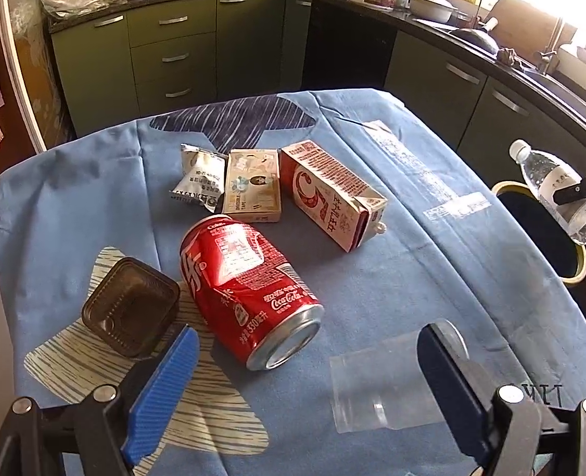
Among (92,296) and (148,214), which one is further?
(148,214)

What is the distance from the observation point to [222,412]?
199 millimetres

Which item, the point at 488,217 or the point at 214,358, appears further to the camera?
the point at 488,217

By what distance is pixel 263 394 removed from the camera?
211 millimetres

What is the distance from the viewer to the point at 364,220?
0.27m

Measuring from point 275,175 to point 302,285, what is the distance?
0.17 meters

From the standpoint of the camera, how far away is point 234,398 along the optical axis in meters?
0.21

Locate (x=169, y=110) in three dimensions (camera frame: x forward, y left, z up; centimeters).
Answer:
(167.9, 73.0, 74.9)

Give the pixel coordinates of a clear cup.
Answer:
(383, 389)

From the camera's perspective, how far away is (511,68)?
67.5cm

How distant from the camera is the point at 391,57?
1.01 m

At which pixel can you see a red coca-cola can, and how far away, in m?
(248, 287), 0.201 m

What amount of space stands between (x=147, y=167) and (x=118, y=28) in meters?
1.42

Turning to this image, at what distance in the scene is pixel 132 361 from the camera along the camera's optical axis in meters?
0.21

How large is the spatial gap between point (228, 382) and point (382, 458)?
0.411ft

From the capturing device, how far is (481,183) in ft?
1.31

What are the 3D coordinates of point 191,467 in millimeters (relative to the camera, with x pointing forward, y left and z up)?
(169, 71, -156)

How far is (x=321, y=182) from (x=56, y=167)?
348mm

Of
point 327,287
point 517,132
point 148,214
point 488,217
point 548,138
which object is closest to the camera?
point 327,287
